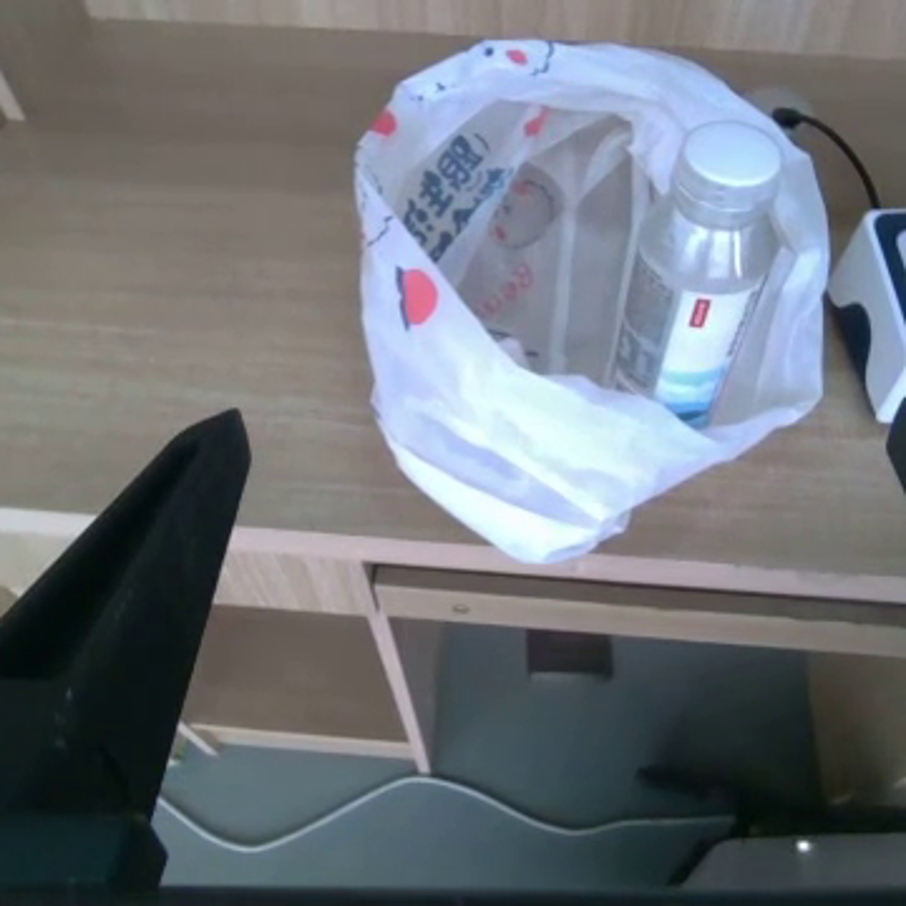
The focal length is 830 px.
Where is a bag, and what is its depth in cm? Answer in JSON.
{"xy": [519, 147], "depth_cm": 54.0}
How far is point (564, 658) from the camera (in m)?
1.13
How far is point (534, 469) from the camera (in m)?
0.39
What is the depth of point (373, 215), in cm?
41.1
